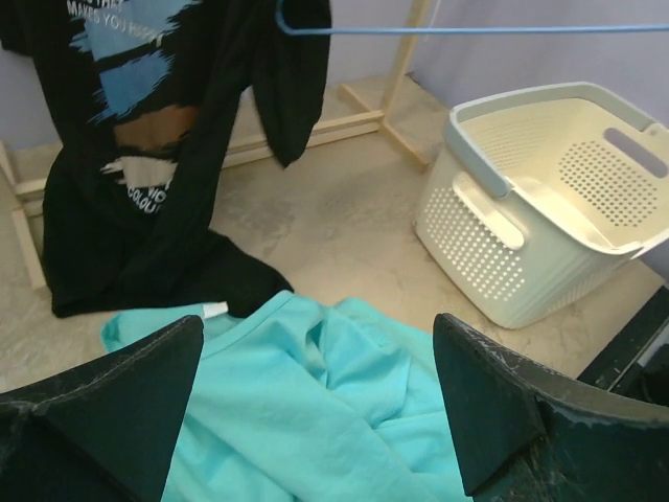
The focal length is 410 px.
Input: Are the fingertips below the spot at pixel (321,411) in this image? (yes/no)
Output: No.
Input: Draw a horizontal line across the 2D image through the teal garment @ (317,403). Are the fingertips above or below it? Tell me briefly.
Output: The fingertips appear above the teal garment @ (317,403) in the 2D image.
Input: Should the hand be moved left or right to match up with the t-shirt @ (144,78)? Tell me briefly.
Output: Going by the photo, left.
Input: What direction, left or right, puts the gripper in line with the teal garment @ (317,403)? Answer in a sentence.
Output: Pretty sure it's left.
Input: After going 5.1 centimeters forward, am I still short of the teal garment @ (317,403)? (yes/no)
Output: yes
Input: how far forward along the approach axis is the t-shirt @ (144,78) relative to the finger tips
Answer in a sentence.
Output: It's 33.5 centimeters.
